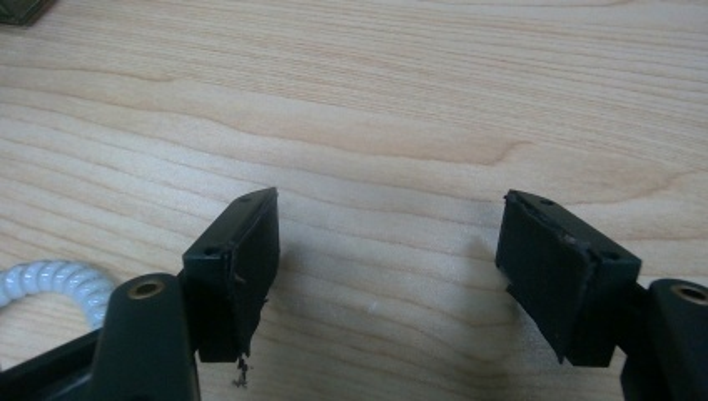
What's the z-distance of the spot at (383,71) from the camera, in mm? Somewhere near 147 mm.
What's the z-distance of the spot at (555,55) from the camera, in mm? Somewhere near 152 mm.
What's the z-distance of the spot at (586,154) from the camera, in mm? Somewhere near 127 mm.
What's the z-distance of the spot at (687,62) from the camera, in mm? Somewhere near 150 mm.
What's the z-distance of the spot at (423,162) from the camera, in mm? Somewhere near 125 mm.
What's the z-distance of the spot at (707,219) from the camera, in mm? Somewhere near 114 mm.
